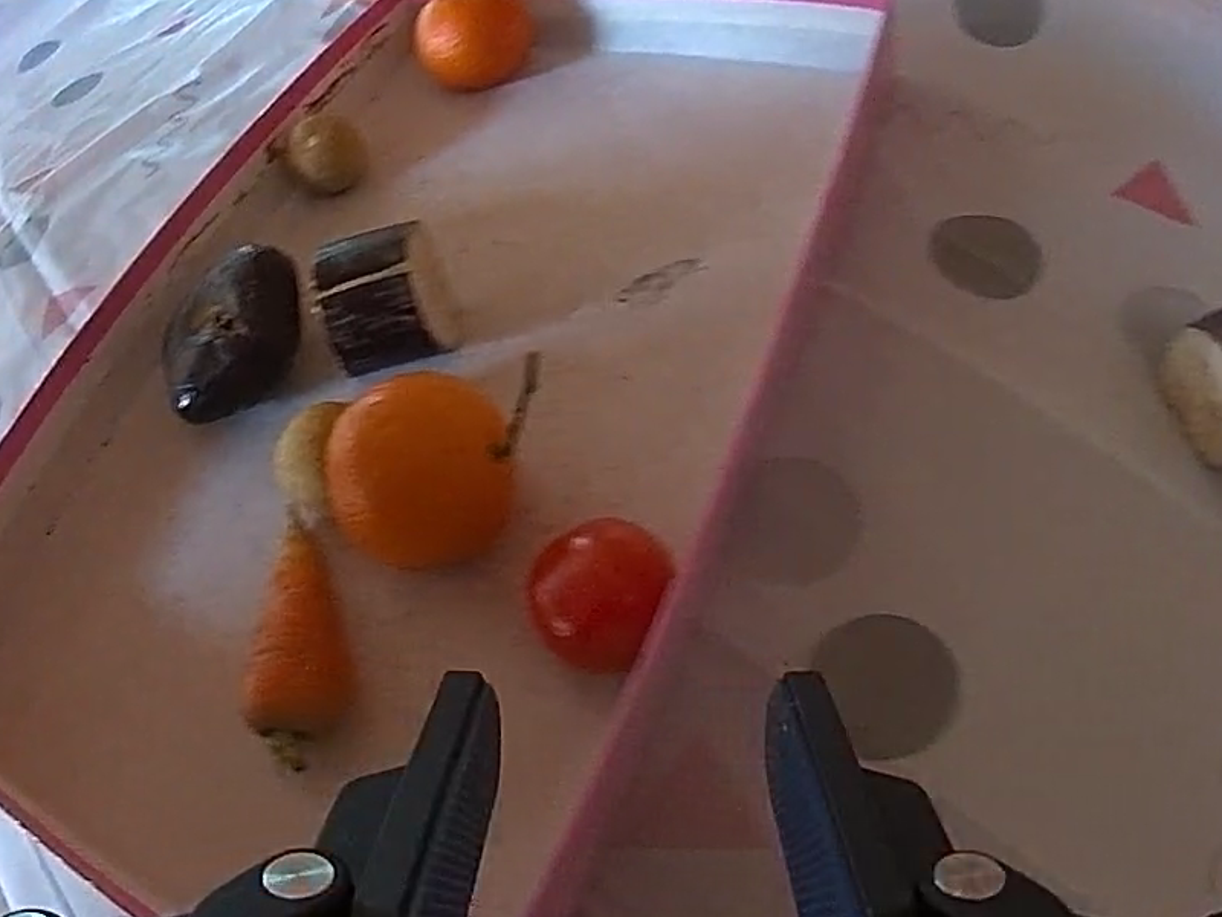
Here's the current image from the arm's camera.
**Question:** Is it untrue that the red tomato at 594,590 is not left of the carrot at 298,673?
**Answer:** No

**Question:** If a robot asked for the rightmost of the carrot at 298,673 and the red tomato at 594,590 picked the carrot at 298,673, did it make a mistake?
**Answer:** Yes

